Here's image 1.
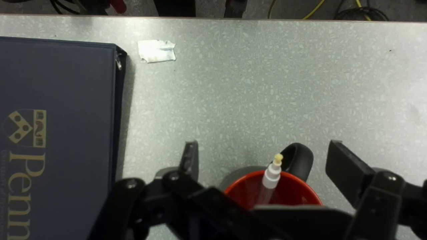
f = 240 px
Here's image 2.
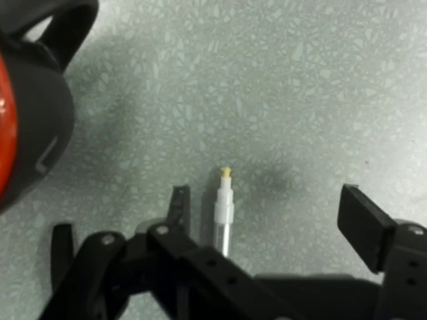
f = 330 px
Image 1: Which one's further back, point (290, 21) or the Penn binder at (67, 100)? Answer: point (290, 21)
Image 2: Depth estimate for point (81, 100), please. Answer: 17.3 cm
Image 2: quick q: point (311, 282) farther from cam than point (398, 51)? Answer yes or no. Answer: no
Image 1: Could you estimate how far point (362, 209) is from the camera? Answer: 8.7 cm
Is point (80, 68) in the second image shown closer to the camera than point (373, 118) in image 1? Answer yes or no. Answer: yes
